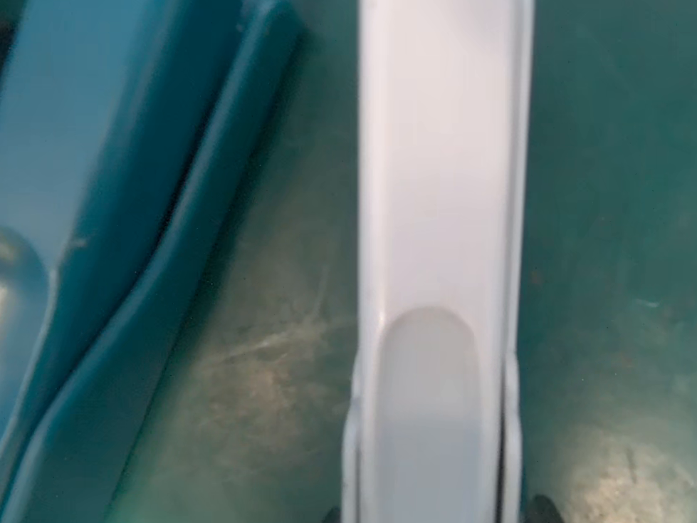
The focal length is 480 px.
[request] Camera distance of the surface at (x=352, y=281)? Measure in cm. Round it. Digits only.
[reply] 10
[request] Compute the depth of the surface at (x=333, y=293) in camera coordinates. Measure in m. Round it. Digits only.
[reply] 0.10
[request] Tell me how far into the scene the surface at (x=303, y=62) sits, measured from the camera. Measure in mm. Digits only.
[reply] 93
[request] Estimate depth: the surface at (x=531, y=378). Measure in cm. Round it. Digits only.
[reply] 9
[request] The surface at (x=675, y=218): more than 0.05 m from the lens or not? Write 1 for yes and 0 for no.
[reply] 1
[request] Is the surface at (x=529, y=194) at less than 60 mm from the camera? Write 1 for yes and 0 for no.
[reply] 0
